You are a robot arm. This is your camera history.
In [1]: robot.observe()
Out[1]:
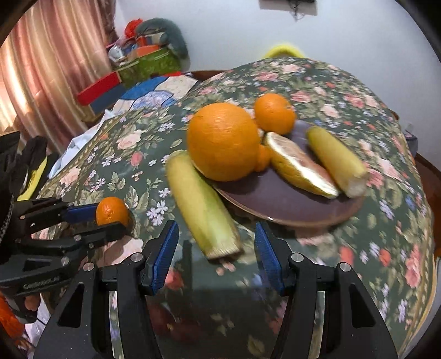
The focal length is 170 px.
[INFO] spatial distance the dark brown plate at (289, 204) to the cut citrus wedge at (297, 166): 37 mm
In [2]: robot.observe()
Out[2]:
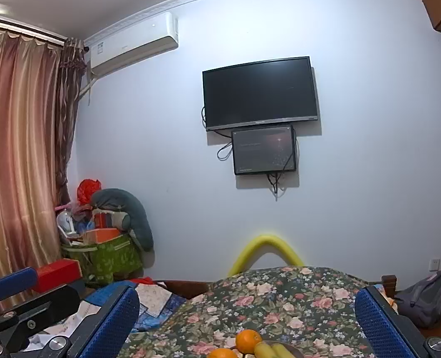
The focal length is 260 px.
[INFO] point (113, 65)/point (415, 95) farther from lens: Point (113, 65)
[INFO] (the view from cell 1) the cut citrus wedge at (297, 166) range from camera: 147 mm
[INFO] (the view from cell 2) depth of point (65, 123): 1987 mm
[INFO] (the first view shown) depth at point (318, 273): 63 mm
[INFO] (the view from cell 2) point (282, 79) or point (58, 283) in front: Point (58, 283)
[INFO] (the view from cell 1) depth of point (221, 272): 125 mm
